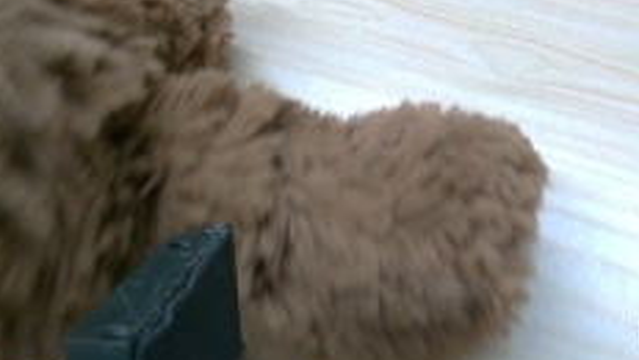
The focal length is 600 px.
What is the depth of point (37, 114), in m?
0.14
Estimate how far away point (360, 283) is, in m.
0.15
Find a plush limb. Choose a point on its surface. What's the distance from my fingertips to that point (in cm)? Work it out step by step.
Where the fingertips would meet: pixel (436, 256), depth ≈ 11.2 cm
Plush limb: pixel (380, 203), depth ≈ 15.9 cm
Ahead = object depth - fingertip depth = 15.9 - 11.2 = 4.7 cm
Right of the fingertips ≈ -1.1 cm
Down from the fingertips ≈ -1.1 cm
Distance = sqrt(ahead^2 + right^2 + down^2) = sqrt(4.7^2 + (-1.1)^2 + (-1.1)^2) = 5.0 cm
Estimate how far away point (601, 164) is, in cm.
20.1
